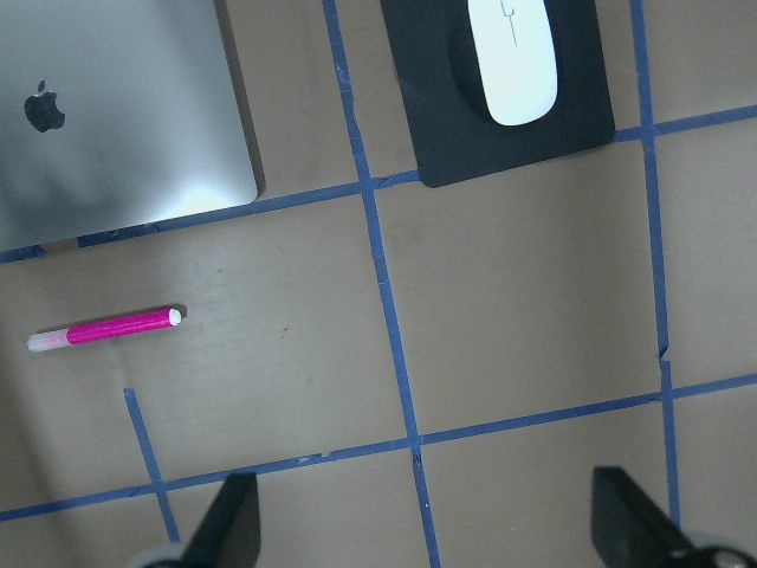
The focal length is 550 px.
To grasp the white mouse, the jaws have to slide right.
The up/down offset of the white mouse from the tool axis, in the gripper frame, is twenty-two centimetres up.
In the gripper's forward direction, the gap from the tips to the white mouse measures twenty-eight centimetres.
